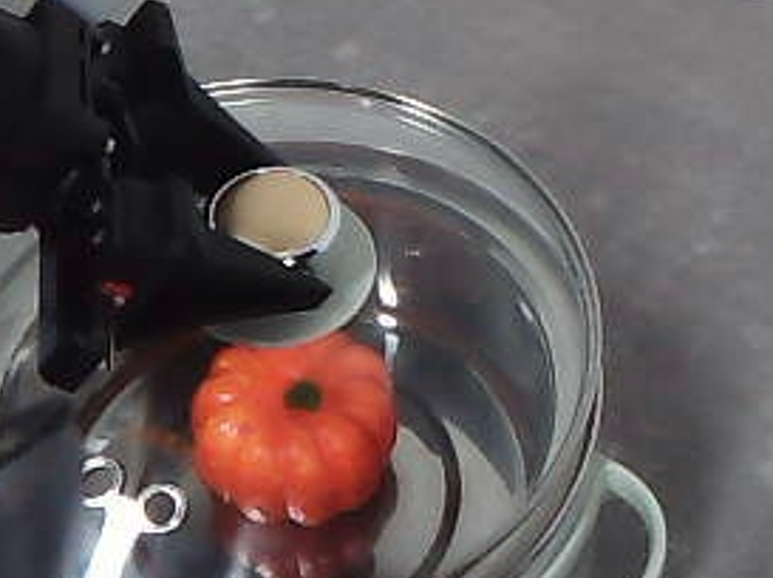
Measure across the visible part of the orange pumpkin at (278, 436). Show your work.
Real size ≈ 7.9 cm
Edge pixels: (190, 448), (395, 422)
Apparent size = √((395 − 190)² + (448 − 422)²) = 207 px
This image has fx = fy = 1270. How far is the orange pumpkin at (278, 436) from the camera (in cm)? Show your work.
Distance from the camera = focal length × real size / apparent size = 1270 × 7.9 / 207 = 48.5 cm
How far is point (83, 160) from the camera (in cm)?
37.0
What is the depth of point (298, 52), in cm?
78.5
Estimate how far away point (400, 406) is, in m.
0.566
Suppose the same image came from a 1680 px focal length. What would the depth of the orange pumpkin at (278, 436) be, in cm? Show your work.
Distance from the camera = focal length × real size / apparent size = 1680 × 7.9 / 207 = 64.1 cm
